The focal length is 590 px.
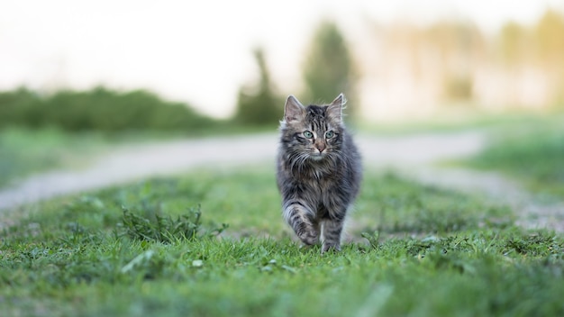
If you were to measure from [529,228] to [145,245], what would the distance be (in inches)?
147

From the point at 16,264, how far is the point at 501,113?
1147 inches

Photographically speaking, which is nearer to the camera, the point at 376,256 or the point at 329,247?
the point at 376,256

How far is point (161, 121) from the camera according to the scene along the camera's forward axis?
24438mm

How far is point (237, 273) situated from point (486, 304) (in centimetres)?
143

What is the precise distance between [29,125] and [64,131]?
1.44 metres

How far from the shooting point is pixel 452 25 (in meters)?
37.2

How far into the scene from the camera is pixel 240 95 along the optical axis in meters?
24.8

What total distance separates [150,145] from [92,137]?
289 centimetres

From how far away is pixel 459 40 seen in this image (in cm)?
3694

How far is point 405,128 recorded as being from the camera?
26672mm

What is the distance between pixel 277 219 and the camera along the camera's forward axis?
6.95 m

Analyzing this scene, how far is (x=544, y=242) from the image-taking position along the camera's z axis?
4508mm

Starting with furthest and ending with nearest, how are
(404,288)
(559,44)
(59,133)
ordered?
(559,44) > (59,133) > (404,288)

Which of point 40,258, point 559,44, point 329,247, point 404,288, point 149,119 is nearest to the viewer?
point 404,288

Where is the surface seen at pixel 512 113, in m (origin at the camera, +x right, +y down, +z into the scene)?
(11.72, -2.27, 29.92)

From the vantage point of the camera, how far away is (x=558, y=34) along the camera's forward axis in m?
32.7

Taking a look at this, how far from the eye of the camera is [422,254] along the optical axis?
13.3 feet

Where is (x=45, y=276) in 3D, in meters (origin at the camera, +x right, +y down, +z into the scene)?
(-1.40, 0.70, 3.48)

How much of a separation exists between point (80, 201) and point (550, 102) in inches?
1274

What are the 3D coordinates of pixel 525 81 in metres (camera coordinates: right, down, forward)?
(14.57, -4.61, 35.16)

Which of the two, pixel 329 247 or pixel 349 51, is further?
pixel 349 51

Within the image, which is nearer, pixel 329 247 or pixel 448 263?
pixel 448 263
